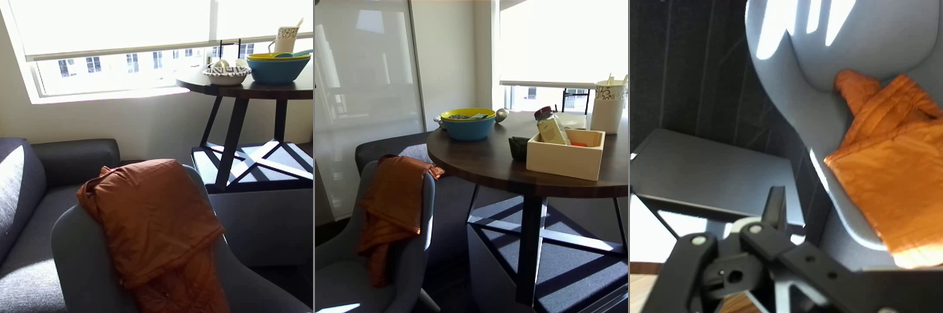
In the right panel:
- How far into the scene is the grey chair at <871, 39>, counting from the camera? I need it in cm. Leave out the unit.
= 91.3
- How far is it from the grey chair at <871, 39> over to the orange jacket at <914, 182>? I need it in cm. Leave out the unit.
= 44.8
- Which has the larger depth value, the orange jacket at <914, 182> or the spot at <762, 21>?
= spot at <762, 21>
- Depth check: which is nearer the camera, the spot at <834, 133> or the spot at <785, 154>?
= spot at <834, 133>
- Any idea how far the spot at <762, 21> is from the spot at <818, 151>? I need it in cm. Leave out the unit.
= 37.5
